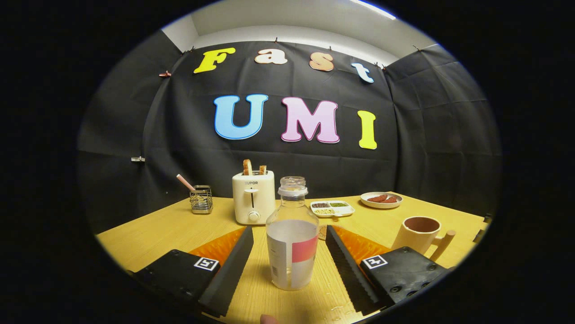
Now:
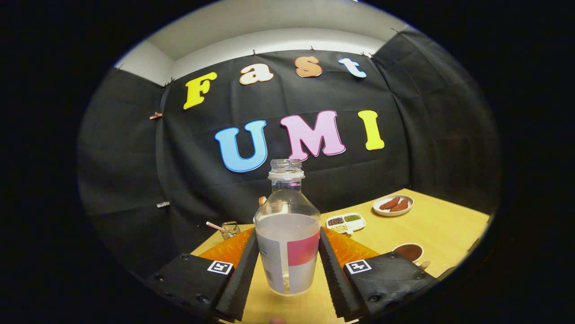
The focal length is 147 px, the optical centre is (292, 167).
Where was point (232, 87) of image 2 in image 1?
[246, 63]
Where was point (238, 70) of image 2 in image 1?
[256, 50]
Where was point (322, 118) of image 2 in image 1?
[323, 107]
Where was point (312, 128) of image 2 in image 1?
[312, 113]
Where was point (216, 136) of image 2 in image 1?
[216, 100]
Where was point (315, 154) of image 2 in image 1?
[309, 137]
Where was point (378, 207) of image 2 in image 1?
[366, 199]
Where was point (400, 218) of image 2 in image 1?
[388, 211]
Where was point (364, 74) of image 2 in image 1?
[372, 81]
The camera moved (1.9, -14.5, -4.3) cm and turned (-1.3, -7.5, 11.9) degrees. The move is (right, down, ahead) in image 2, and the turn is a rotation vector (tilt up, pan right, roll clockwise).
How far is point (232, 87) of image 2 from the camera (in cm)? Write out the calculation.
Same point in image 1: (246, 63)
Lens distortion: too large to triangulate
Depth by eye: about 76.5 cm
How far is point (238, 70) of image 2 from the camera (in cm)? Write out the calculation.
Same point in image 1: (256, 50)
Lens distortion: too large to triangulate
Depth by eye: about 77.2 cm
